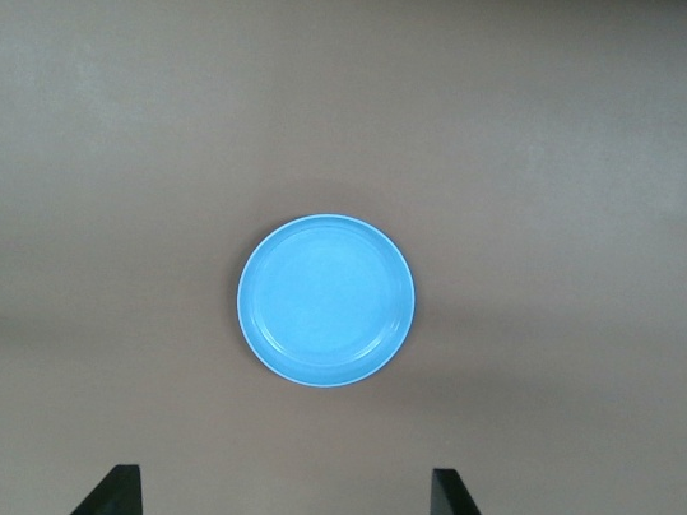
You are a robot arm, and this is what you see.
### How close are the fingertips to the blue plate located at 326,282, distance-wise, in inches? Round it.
The fingertips are 16 in from the blue plate located at 326,282.

